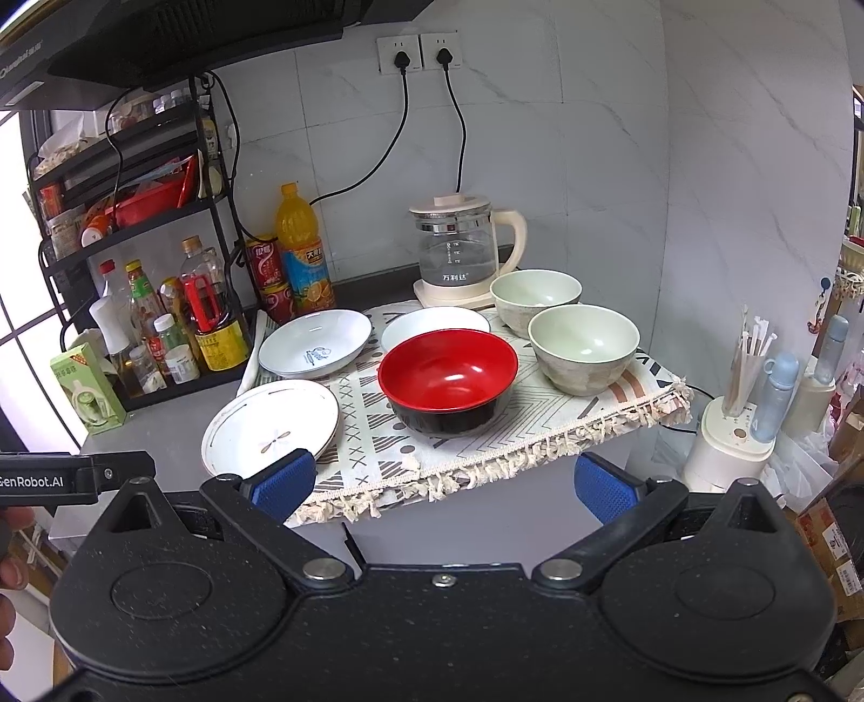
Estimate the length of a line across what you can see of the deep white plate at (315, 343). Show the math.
True size: about 20.5 cm
Edges: (258, 364), (373, 326)
Size in the image = sqrt((373 - 258)^2 + (364 - 326)^2) = 121 px
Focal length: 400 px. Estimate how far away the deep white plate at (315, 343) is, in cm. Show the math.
Distance = focal length * true size / size in the image = 400 * 20.5 / 121 = 67.8 cm
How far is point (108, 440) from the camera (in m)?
0.539
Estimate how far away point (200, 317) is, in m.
0.583
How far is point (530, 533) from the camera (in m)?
0.606
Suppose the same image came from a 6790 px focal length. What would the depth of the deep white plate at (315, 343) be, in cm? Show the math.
Distance = focal length * true size / size in the image = 6790 * 20.5 / 121 = 1150.4 cm
